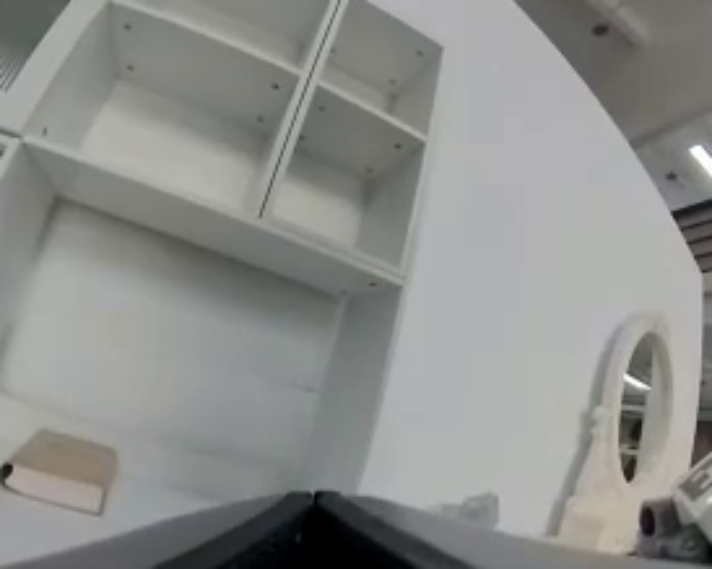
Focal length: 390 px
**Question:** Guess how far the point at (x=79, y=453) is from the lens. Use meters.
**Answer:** roughly 0.547m

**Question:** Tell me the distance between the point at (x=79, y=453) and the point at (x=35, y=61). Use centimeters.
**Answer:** roughly 68.1cm

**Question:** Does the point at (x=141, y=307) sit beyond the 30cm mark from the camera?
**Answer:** yes

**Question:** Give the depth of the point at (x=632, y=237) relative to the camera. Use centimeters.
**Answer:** roughly 156.3cm

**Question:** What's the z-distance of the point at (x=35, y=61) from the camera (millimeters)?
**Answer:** roughly 470mm

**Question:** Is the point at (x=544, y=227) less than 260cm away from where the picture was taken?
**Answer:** yes

